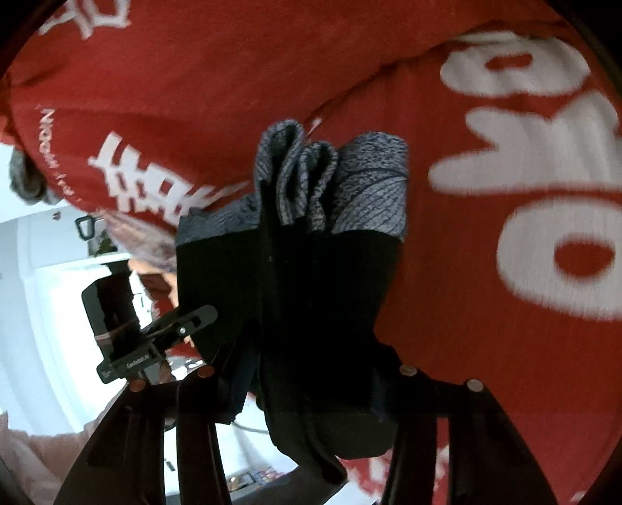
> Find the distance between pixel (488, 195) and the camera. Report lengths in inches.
The depth is 4.4 in.
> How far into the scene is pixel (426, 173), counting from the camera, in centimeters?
It's roughly 14.7 cm from the lens.
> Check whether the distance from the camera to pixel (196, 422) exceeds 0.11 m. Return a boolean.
False
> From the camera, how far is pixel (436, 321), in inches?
I'd say 5.6 in.
